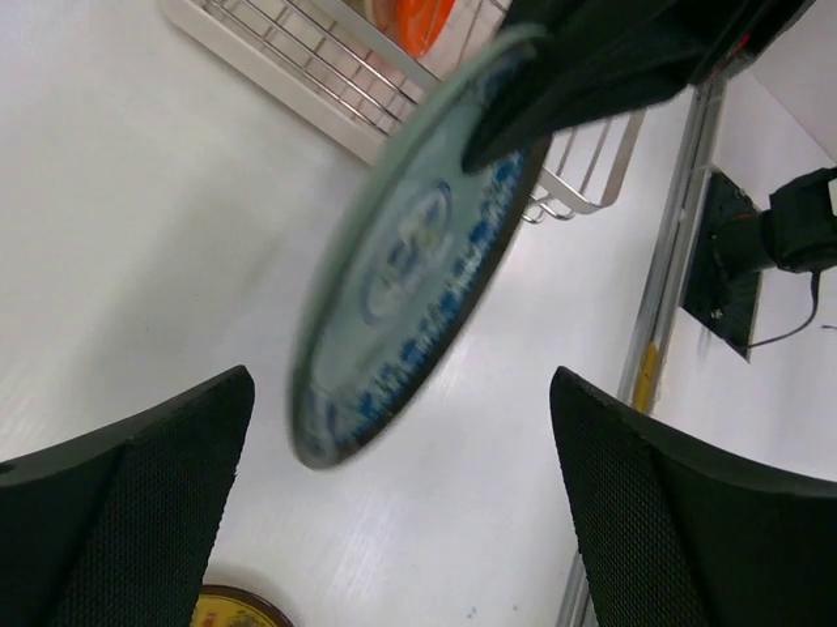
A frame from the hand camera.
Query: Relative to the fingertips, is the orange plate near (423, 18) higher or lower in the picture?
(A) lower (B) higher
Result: B
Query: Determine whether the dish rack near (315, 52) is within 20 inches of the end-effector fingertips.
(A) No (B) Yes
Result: B
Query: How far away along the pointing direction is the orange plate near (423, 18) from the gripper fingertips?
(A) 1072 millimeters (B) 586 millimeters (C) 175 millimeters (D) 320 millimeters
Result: D
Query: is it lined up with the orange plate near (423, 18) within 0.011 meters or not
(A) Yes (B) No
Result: B
